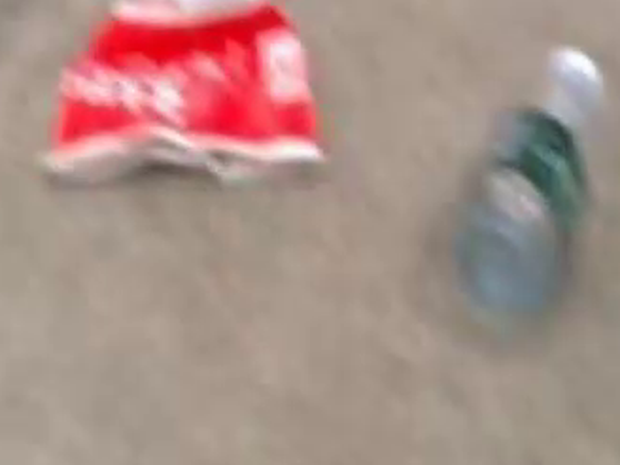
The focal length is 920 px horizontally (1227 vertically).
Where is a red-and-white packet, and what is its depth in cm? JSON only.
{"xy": [191, 76], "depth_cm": 56.5}
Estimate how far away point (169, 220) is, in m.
0.53
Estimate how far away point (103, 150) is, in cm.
54.6
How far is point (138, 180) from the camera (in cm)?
55.4
